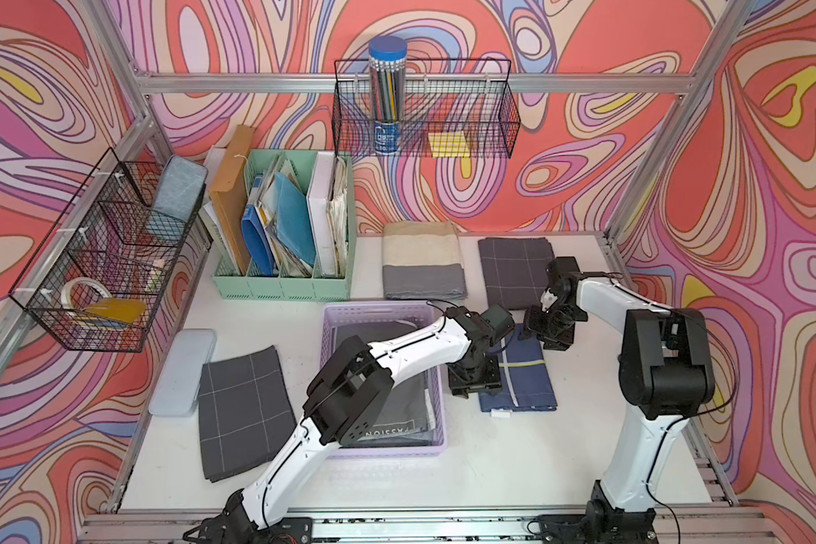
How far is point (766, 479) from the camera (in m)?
0.766
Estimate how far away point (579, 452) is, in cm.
84.5
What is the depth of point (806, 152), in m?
0.684
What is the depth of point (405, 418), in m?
0.871
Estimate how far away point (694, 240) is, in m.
0.936
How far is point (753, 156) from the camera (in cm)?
78.0
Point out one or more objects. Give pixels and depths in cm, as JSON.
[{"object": "white binder in organizer", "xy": [320, 191], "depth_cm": 94.9}, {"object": "blue folder in organizer", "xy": [253, 231], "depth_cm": 97.0}, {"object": "brown envelope folder", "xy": [231, 188], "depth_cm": 84.5}, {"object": "yellow sticky notes", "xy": [456, 142], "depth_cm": 92.9}]
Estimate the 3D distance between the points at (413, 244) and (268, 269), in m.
0.398
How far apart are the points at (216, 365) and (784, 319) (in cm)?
109.2
